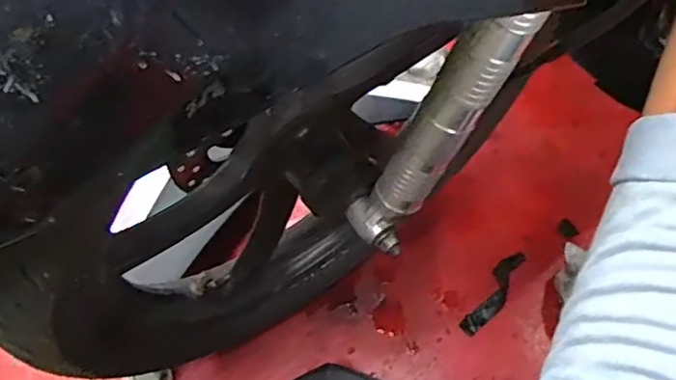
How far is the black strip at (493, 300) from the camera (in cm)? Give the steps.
Edges: (520, 252), (468, 336)
Real size ≈ 10.3 cm
Size in the image = sqrt((520 - 468)^2 + (336 - 252)^2) = 99 px
Focal length ≈ 630 px
Distance = focal length * real size / size in the image = 630 * 10.3 / 99 = 65.5 cm
